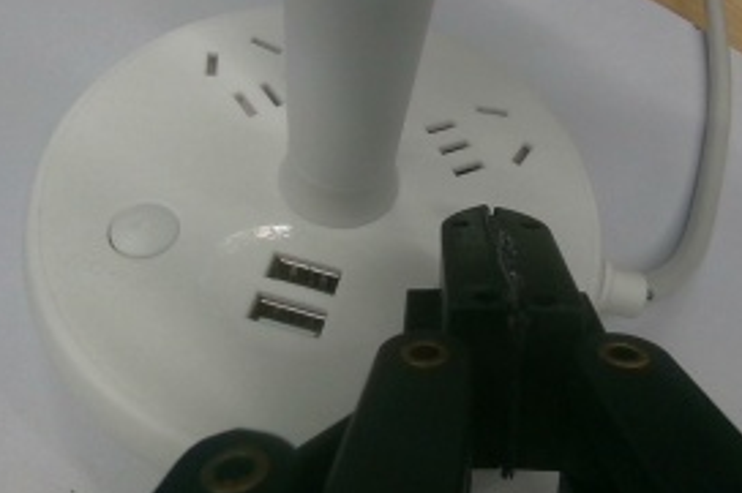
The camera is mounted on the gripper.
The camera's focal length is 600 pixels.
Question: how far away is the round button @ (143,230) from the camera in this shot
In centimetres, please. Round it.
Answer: Close to 11 centimetres.

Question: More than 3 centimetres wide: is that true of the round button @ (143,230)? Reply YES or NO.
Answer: NO

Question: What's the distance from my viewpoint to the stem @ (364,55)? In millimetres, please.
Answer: I'd estimate 70 millimetres.

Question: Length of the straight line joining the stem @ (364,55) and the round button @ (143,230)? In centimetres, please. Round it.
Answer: About 6 centimetres apart.

